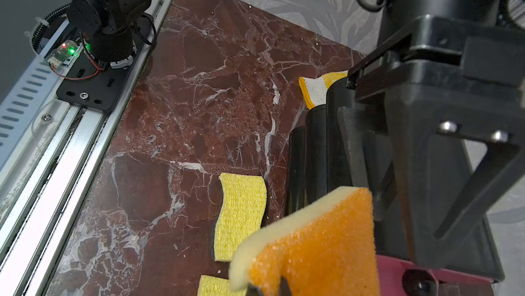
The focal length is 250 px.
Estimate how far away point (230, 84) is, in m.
0.470
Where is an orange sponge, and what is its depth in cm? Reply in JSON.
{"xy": [315, 248], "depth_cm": 9.5}
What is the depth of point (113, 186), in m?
0.333
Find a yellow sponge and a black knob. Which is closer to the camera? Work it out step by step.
Yellow sponge: pixel (244, 189), depth ≈ 37.2 cm
Black knob: pixel (418, 282), depth ≈ 24.7 cm
Comparison: 24.7 < 37.2
Answer: black knob
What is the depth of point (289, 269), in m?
0.084
